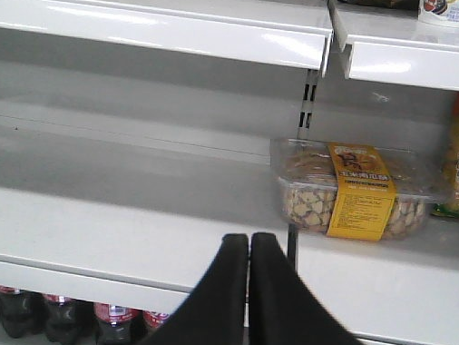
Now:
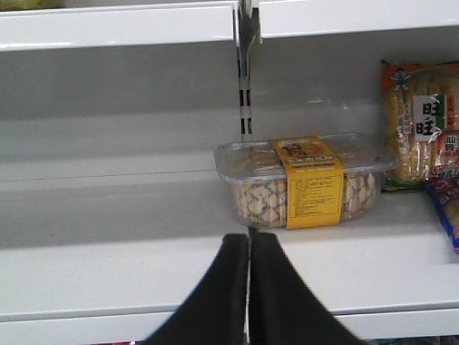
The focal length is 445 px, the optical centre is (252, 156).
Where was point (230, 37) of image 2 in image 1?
[317, 67]
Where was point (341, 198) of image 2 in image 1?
[387, 219]
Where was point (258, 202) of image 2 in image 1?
[304, 205]
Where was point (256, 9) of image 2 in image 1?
[349, 45]
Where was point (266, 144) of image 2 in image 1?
[321, 147]
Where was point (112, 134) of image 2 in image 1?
[176, 103]
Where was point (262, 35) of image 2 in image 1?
[350, 76]
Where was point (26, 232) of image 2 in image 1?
[85, 184]
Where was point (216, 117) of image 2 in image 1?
[277, 106]
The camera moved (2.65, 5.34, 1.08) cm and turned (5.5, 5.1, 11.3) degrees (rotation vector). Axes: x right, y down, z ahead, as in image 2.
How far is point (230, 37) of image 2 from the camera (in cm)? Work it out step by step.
Match in image 1: (317, 67)
Lens distortion: small
Corrected for the turn = (317, 67) rotated by (-5.5, -5.1, -11.3) degrees = (262, 104)
Disparity in y = 104 - 37 = 67 px
Pixels from centre = 104 - 156 = -52 px
Depth = (focal length * move down - pixels from centre * move ahead) / disparity = (445 * 5.34 - (-52) * 1.08) / 67 = (2376.3 - (-56.16)) / 67 = 2432.46 / 67 = 36.3 cm
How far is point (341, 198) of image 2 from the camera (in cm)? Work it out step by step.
Match in image 1: (387, 219)
Lens distortion: small
Corrected for the turn = (387, 219) rotated by (-5.5, -5.1, -11.3) degrees = (360, 237)
Disparity in y = 237 - 198 = 39 px
Pixels from centre = 237 - 156 = 81 px
Depth = (focal length * move down - pixels from centre * move ahead) / disparity = (445 * 5.34 - 81 * 1.08) / 39 = (2376.3 - 87.48) / 39 = 2288.82 / 39 = 58.7 cm
